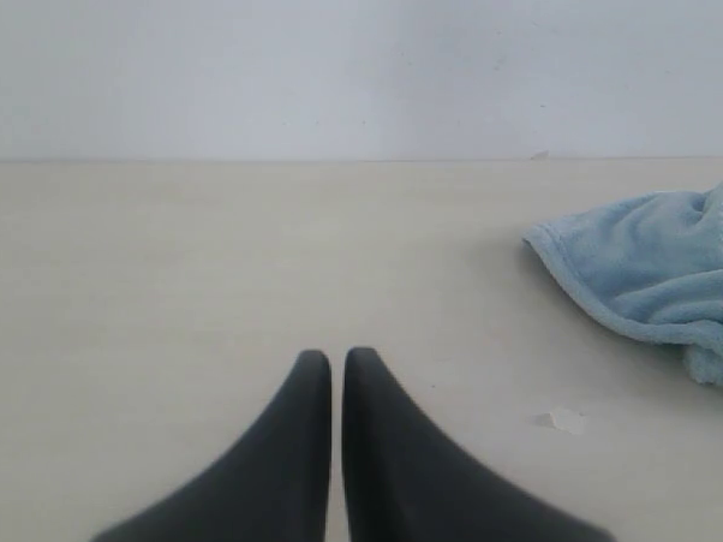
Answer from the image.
[INFO] side offset from the gripper to the white fleck seen at (565, 420): right 136 mm
[INFO] forward gap from the fingertips along the tool axis to the white fleck seen at (565, 420): 201 mm
